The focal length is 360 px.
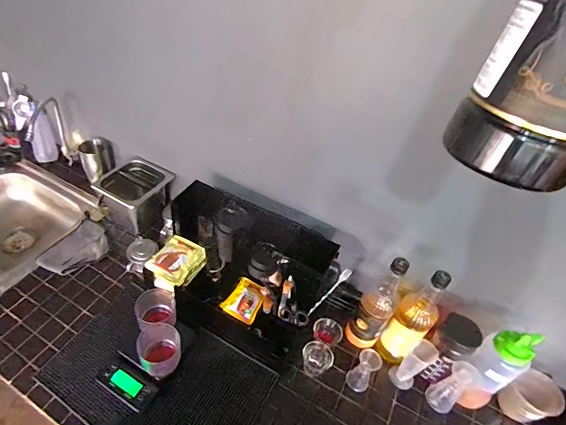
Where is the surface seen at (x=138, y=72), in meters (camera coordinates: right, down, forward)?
(-0.357, -0.346, 0.863)

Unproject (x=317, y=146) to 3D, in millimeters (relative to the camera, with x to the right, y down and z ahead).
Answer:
(71, -142, 806)

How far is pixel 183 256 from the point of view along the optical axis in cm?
84.9

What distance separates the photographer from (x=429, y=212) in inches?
28.89

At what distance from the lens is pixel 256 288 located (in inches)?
33.42

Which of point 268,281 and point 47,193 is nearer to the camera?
point 268,281

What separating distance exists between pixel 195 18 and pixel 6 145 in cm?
95.3

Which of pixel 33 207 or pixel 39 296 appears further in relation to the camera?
pixel 33 207

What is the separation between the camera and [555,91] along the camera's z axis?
192 millimetres

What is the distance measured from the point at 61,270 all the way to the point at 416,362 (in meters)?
0.891

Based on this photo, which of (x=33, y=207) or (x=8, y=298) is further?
(x=33, y=207)

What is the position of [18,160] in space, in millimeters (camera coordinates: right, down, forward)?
(-951, -188, 1207)

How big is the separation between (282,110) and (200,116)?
0.713ft

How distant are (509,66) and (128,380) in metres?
0.808

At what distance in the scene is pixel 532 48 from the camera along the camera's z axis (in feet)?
0.635

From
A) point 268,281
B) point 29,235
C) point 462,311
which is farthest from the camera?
point 29,235

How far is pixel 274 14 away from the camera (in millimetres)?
837

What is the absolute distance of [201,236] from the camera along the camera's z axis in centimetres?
83.1

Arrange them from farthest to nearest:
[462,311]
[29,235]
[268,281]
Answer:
[29,235]
[462,311]
[268,281]

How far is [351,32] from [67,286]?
0.881 m

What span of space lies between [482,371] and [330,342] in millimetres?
289

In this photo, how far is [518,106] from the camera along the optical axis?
203 millimetres

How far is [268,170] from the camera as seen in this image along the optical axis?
102.5 centimetres
